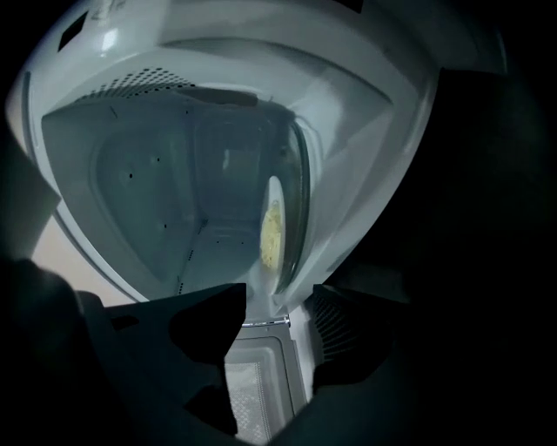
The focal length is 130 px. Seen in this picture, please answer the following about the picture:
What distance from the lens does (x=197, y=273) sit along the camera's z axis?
0.799 feet

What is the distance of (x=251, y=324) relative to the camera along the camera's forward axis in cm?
20.7

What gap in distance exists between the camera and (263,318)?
22.0 cm

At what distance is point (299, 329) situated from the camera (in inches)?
8.21

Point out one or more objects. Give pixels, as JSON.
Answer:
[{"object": "plate", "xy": [276, 187]}]

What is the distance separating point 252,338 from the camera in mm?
189

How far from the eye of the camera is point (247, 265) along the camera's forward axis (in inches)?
12.33

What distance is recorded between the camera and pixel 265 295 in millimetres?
257

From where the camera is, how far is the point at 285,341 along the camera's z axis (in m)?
0.194
